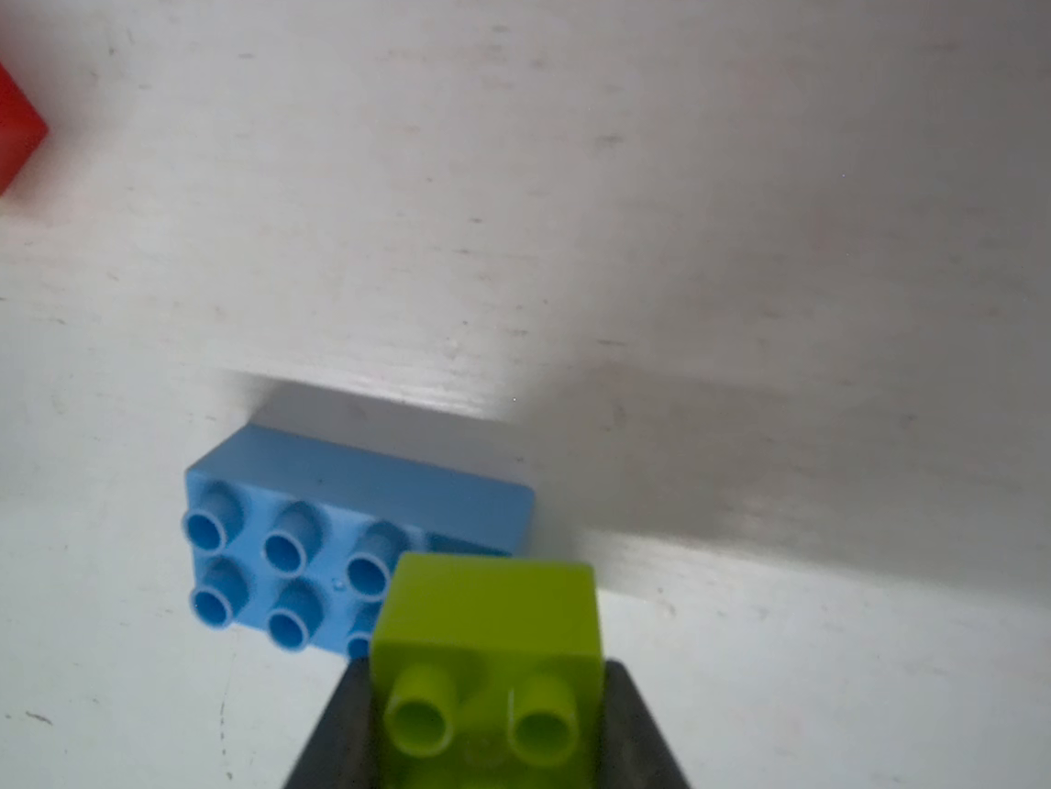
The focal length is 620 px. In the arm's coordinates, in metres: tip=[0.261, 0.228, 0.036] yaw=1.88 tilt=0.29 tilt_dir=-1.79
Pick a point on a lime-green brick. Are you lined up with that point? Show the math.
Lime-green brick: pixel (488, 617)
Where the gripper would land: (481, 697)
Offset right in the picture ≈ 0.002 m
Offset up in the picture ≈ 0.017 m
Picture right, in the arm's axes = (cos(yaw), sin(yaw)) = (cos(1.88), sin(1.88)) = (-0.304, 0.953)
Picture up, in the arm's axes = (-sin(yaw), cos(yaw)) = (-0.953, -0.304)
Move = offset right × picture right + offset up × picture up = 0.002 × (-0.304, 0.953) + 0.017 × (-0.953, -0.304) = (-0.017, -0.003) m
Goal = tip + move = (0.261, 0.228) + (-0.017, -0.003) = (0.244, 0.225) m
Length of the move = √((-0.017)² + (-0.003)²) = 0.017 m
Lined up (within 0.02 m)? 0.017 < 0.02, so yes
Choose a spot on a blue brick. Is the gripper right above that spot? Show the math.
Blue brick: pixel (339, 493)
Where the gripper would land: (481, 697)
Offset right in the picture ≈ -0.031 m
Offset up in the picture ≈ 0.018 m
Picture right, in the arm's axes = (cos(yaw), sin(yaw)) = (cos(1.88), sin(1.88)) = (-0.304, 0.953)
Picture up, in the arm's axes = (-sin(yaw), cos(yaw)) = (-0.953, -0.304)
Move = offset right × picture right + offset up × picture up = -0.031 × (-0.304, 0.953) + 0.018 × (-0.953, -0.304) = (-0.008, -0.035) m
Goal = tip + move = (0.261, 0.228) + (-0.008, -0.035) = (0.253, 0.193) m
Length of the move = √((-0.008)² + (-0.035)²) = 0.036 m
Lined up (within 0.02 m)? 0.036 ≥ 0.02, so no
